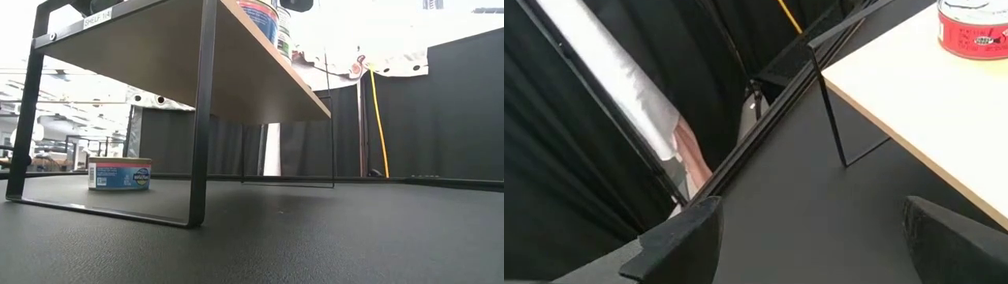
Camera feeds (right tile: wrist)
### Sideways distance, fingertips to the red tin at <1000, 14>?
15.6 cm to the right

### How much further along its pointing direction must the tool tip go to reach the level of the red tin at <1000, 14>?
17.8 cm

